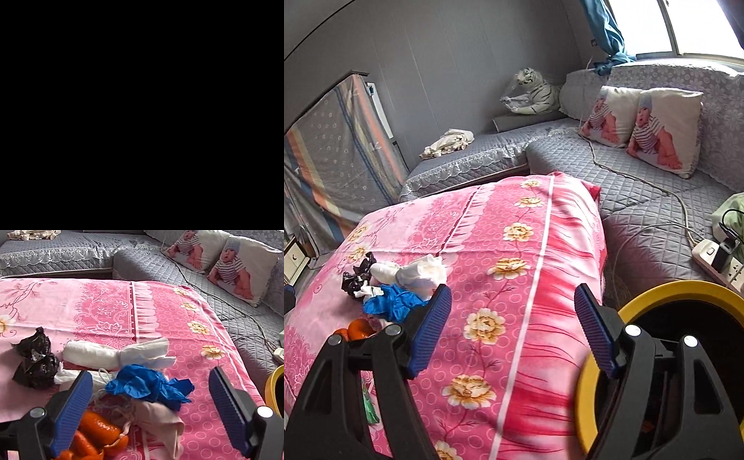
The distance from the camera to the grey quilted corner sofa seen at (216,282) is 1.098 m.
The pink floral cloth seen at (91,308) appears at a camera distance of 0.447 m.
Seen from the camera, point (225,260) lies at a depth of 1.063 m.
